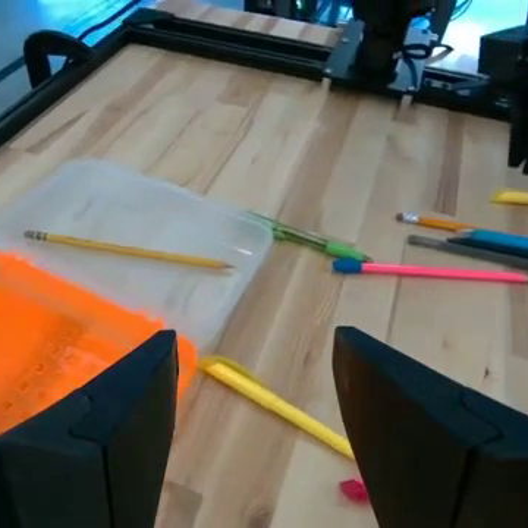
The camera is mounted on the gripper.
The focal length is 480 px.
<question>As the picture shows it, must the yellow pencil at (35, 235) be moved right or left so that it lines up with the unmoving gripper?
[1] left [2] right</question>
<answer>2</answer>
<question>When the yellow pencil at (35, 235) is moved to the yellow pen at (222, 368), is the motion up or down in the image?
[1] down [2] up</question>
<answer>1</answer>
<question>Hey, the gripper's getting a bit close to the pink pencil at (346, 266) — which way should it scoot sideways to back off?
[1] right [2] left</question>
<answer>2</answer>
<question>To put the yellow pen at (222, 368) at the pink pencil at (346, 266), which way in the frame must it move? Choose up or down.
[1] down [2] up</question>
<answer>2</answer>
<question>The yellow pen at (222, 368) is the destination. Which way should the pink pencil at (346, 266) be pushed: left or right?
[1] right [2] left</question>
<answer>2</answer>
